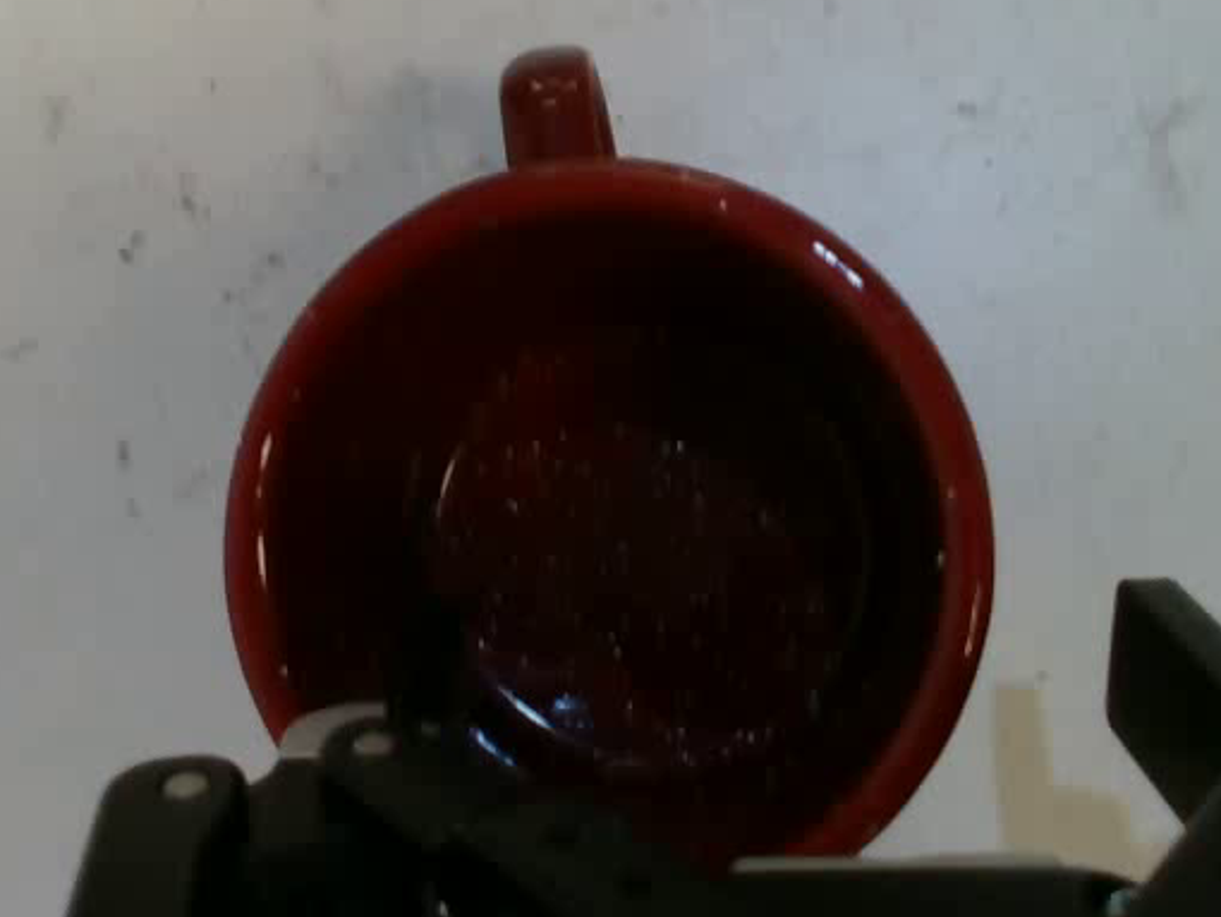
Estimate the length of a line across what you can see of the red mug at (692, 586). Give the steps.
True span ≈ 10.1 cm
Edge pixels: (310, 307), (932, 762)
Span in pixels = √((932 - 310)² + (762 - 307)²) = 771 px
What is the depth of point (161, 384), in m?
0.290
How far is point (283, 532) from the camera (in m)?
0.199
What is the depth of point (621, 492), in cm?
25.4
